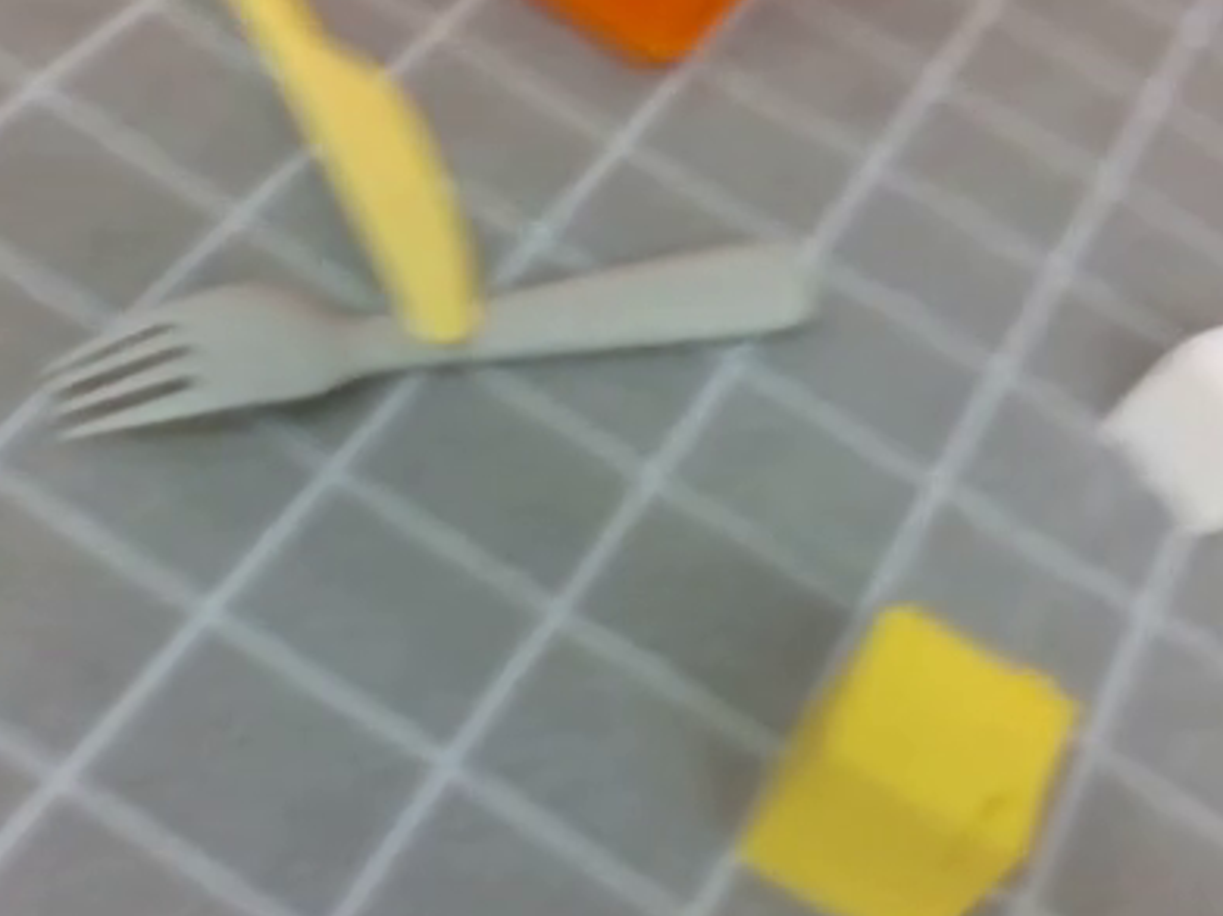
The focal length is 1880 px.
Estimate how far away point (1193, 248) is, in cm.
44.1
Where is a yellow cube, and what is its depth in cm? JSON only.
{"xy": [902, 808], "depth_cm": 29.0}
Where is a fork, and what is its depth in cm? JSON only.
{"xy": [220, 351], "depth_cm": 32.7}
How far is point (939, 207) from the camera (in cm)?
42.4
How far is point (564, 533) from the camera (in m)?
0.342
